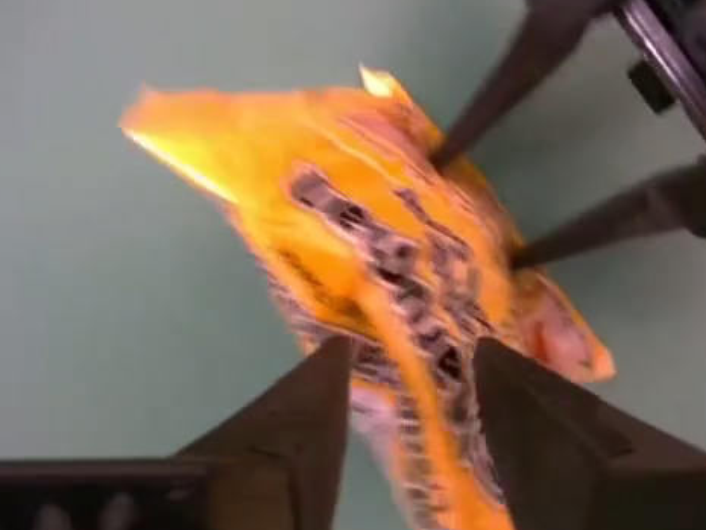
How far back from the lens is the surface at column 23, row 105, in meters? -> 0.15
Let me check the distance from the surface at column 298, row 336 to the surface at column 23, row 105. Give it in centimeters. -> 11
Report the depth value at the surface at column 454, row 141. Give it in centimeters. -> 16
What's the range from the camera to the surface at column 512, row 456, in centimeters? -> 8
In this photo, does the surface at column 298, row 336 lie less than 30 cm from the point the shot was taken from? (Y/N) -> Y
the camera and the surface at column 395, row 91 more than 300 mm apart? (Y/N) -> N
